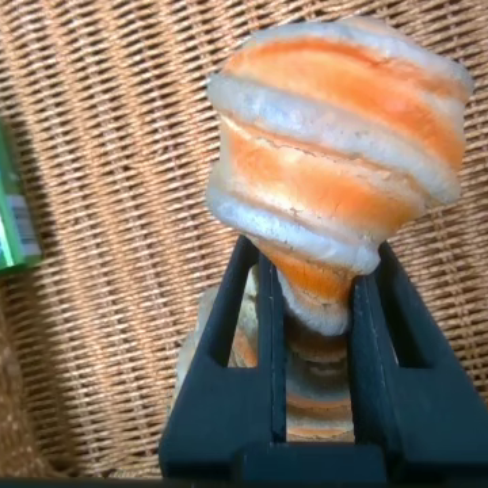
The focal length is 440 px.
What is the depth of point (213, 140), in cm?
22.8
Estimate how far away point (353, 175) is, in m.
0.08
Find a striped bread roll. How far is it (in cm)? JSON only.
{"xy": [336, 99], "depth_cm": 8.0}
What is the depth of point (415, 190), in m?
0.09
